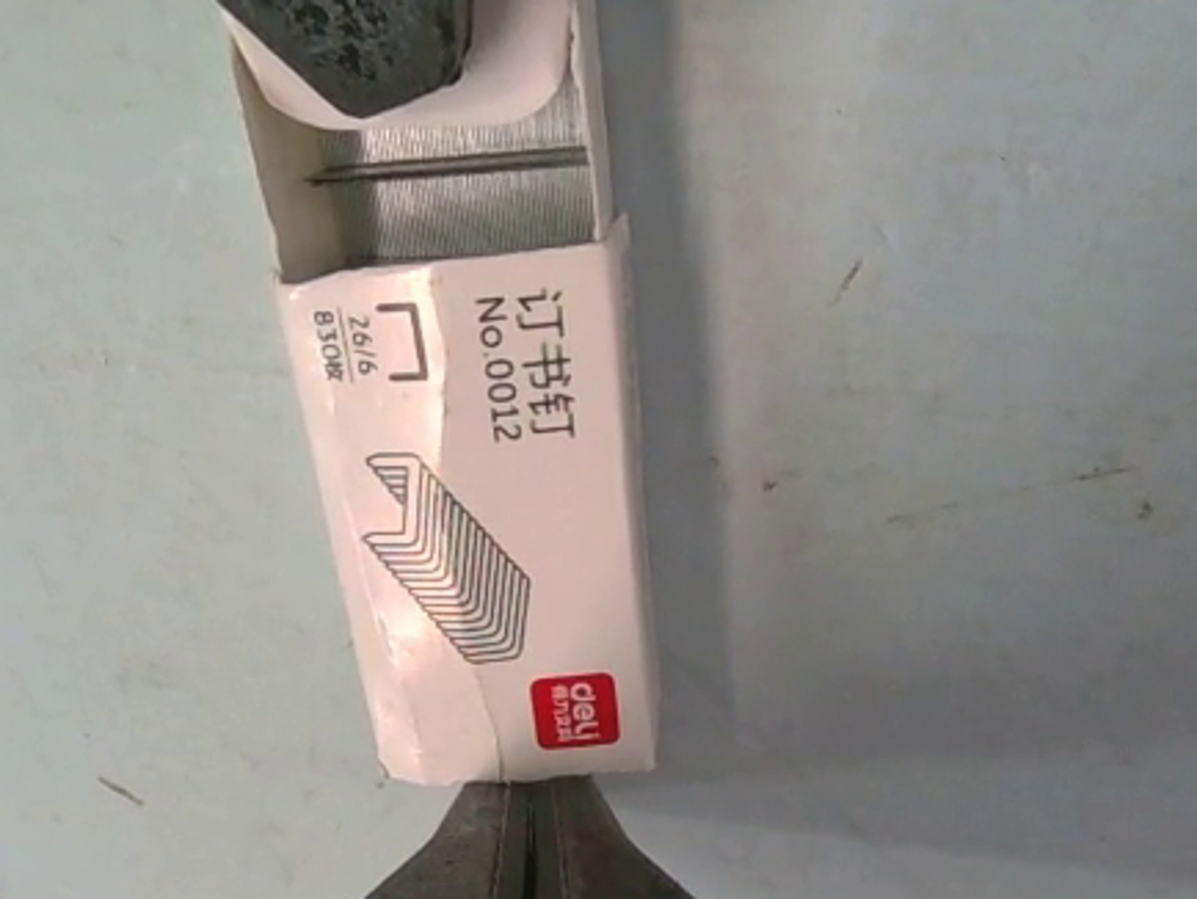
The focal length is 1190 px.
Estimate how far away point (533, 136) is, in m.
0.100
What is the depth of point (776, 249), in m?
0.112
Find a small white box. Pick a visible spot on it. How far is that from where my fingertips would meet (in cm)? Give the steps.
Where the fingertips would meet: pixel (529, 758), depth ≈ 14.9 cm
Small white box: pixel (461, 348), depth ≈ 10.4 cm
Ahead = object depth − fingertip depth = 10.4 − 14.9 = -4.5 cm
Right of the fingertips ≈ -0.5 cm
Down from the fingertips ≈ -4.1 cm
Total distance = √(ahead² + right² + down²) = √((-4.5)² + (-0.5)² + (-4.1)²) = 6.1 cm
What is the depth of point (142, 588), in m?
0.146
